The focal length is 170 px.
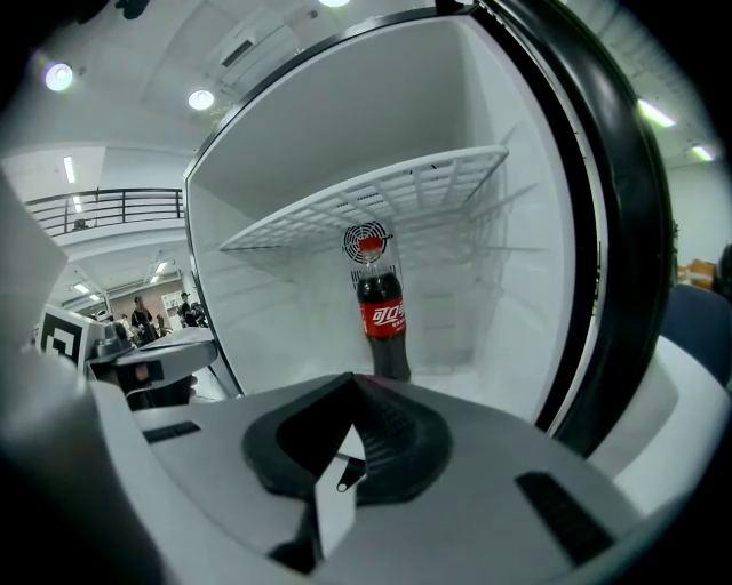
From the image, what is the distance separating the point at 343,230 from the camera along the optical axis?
310 millimetres

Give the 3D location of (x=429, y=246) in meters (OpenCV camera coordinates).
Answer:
(0.121, -0.077, 0.270)

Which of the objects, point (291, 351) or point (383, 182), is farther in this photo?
point (291, 351)

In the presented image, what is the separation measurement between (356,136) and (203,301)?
31.4cm

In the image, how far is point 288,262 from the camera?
0.361m

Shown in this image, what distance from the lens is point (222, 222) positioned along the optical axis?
227 millimetres

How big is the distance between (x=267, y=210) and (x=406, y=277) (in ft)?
0.961

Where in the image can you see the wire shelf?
(376, 206)

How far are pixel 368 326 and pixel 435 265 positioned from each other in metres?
0.154

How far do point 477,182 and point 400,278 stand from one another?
0.628ft

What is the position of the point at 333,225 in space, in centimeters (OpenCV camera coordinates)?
(-3.7, -10.7, 26.4)

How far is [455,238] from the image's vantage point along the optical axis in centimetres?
25.0

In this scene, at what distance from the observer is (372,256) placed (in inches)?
8.86

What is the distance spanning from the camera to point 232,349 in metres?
0.233

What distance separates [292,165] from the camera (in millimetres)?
208

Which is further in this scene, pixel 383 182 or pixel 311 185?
pixel 311 185

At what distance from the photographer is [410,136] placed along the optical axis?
18.0cm

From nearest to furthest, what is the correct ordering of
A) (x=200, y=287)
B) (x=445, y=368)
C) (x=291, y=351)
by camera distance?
(x=200, y=287)
(x=445, y=368)
(x=291, y=351)
